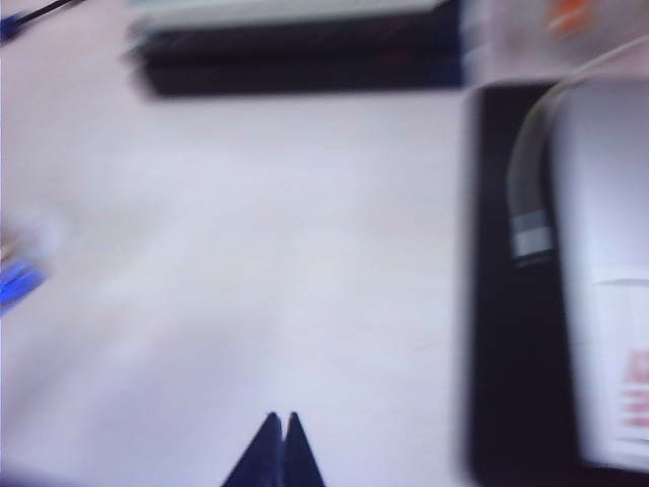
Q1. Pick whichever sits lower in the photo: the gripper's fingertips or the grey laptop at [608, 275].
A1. the gripper's fingertips

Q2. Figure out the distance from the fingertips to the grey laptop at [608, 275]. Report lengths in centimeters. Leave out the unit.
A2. 21.3

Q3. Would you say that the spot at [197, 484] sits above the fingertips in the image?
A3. no

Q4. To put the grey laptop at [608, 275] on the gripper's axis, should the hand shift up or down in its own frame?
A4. down

